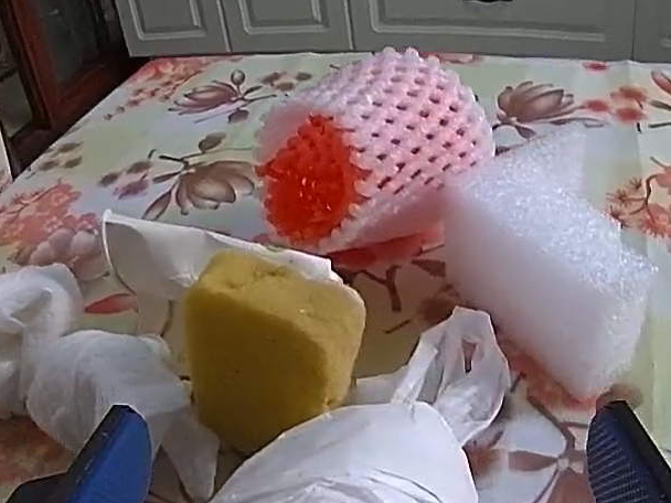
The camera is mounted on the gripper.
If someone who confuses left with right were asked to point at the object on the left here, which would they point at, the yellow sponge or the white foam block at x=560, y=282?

the white foam block

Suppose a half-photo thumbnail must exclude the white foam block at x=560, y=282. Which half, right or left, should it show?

left

